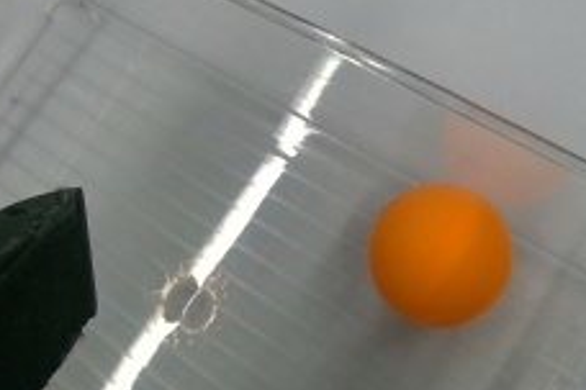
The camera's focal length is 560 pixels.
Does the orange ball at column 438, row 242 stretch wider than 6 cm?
No
